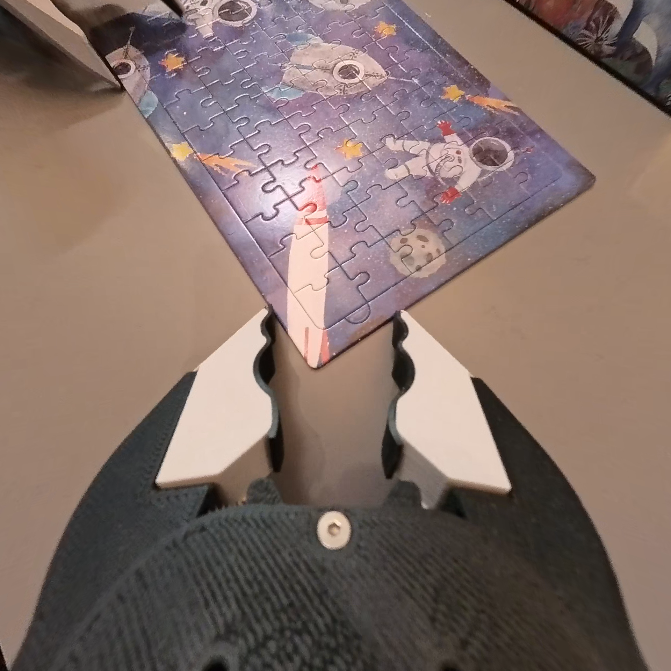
[request] Depth estimate for the surface at column 353, row 473, please. Roughly is fine. Spell it out.
[reply] Five inches
[request] Is the surface at column 515, row 528 in excess of 4 inches from the lens?
[reply] No
[request] Let me know the depth of the surface at column 451, row 73. Roughly is fine. Spell it out.
[reply] Eight inches
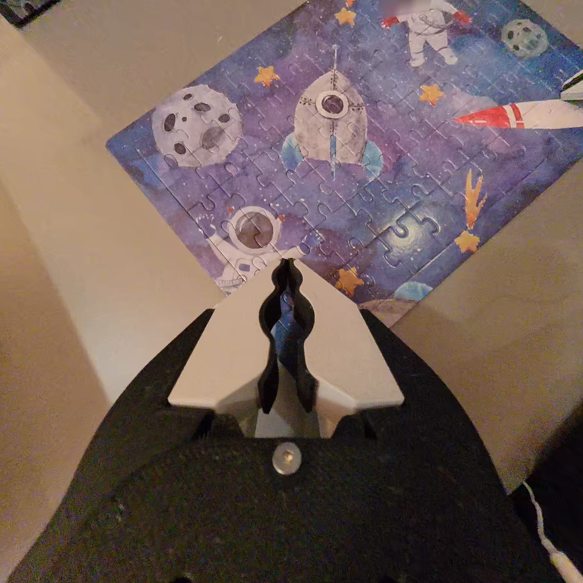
[request] Depth estimate for the surface at column 498, row 446, please. Roughly is fine. Spell it out.
[reply] Five inches
[request] Is the surface at column 148, row 302 in excess of 4 inches from the lens?
[reply] Yes
[request] Let me know the depth of the surface at column 141, row 326. Roughly is fine. Spell it out.
[reply] Six inches
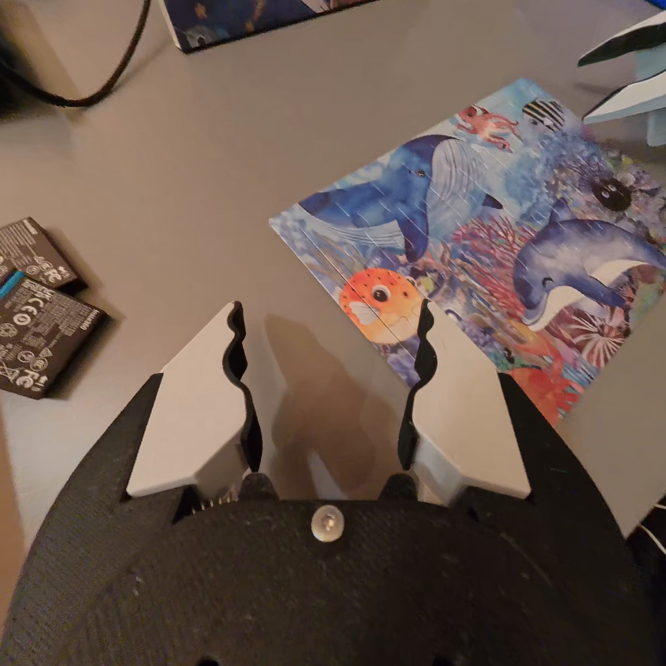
[request] Depth estimate for the surface at column 97, row 19, please. Roughly is fine. Spell it out.
[reply] Nine inches
[request] Is the surface at column 184, row 478 in excess of 1 inch from the lens?
[reply] Yes
[request] Let me know the depth of the surface at column 245, row 33. Roughly is fine. Spell it out.
[reply] Nine inches
